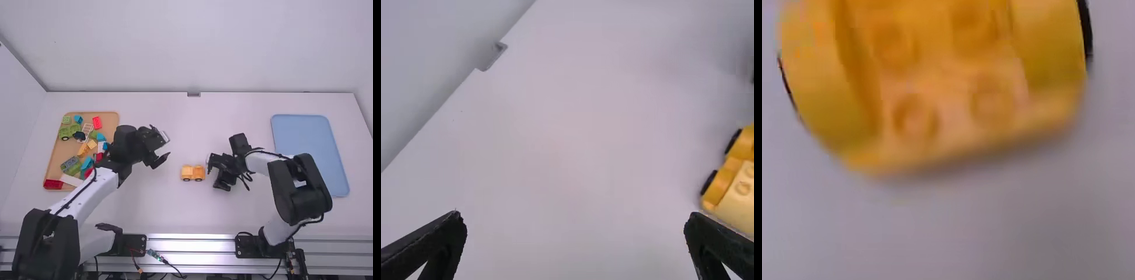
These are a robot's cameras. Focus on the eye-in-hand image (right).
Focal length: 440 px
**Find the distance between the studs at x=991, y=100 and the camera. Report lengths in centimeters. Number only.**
8.8

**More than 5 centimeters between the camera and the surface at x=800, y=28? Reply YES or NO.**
YES

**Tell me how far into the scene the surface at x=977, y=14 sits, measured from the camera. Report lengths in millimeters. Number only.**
90

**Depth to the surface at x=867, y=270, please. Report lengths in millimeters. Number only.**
108

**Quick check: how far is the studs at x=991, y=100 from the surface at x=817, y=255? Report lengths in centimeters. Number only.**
6.1

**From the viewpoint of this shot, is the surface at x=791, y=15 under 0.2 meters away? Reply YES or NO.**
YES

